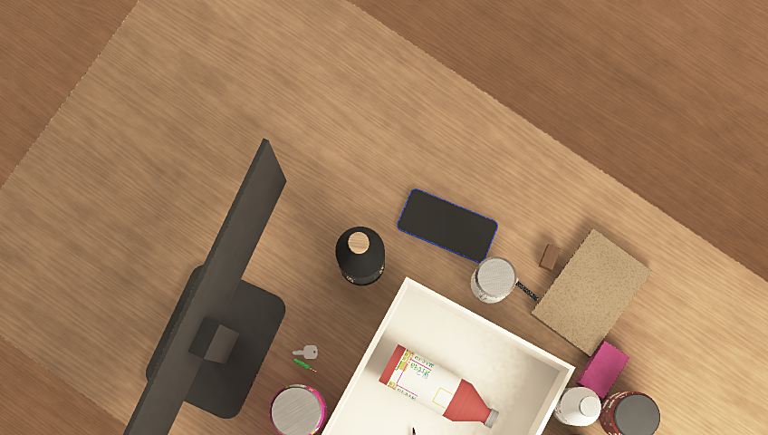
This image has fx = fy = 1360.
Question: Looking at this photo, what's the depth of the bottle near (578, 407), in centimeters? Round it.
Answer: 204 cm

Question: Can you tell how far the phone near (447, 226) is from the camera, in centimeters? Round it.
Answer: 228 cm

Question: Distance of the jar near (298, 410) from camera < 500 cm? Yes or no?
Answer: yes

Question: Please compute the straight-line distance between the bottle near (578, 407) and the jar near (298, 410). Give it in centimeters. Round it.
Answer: 43 cm

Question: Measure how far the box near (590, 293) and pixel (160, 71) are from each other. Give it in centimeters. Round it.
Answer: 81 cm

